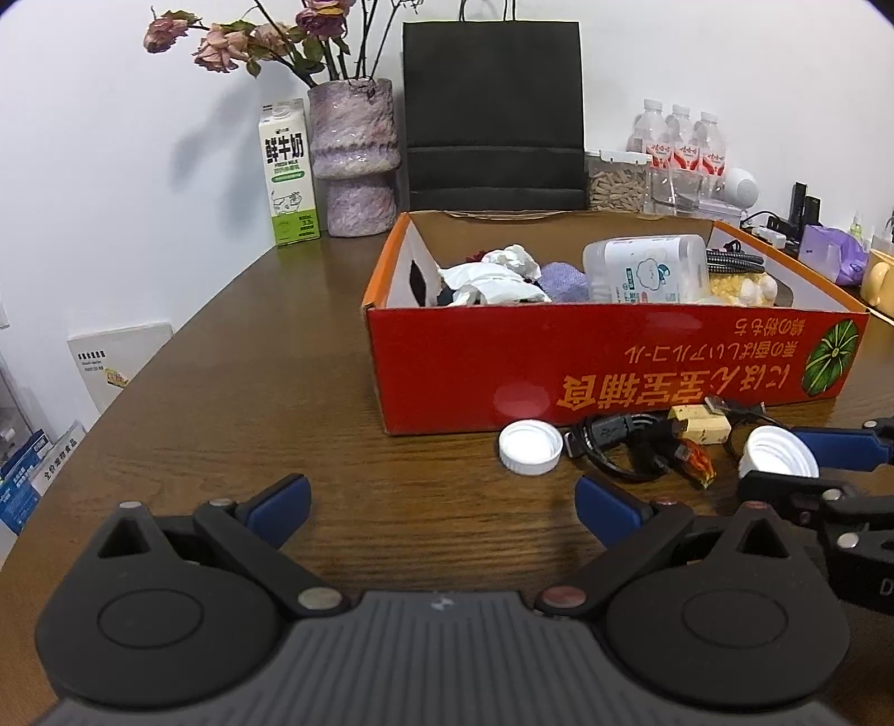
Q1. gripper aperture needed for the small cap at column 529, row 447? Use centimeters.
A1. 3cm.

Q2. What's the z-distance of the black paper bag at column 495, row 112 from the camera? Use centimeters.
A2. 51cm.

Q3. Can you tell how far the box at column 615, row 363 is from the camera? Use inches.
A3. 7in.

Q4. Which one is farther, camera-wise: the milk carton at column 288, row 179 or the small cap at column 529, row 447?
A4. The milk carton.

